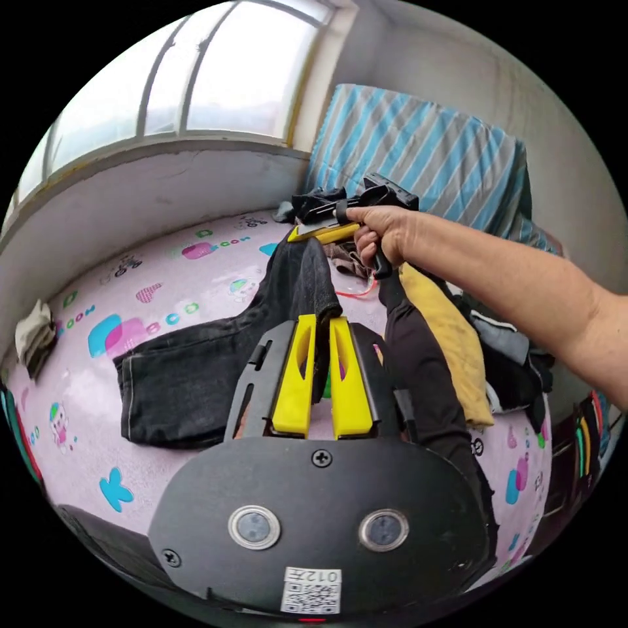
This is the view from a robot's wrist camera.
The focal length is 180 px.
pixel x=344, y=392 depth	75 mm.
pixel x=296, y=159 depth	1166 mm.
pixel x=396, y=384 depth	77 mm.
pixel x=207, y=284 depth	618 mm.
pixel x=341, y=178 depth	1116 mm.
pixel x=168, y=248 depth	722 mm.
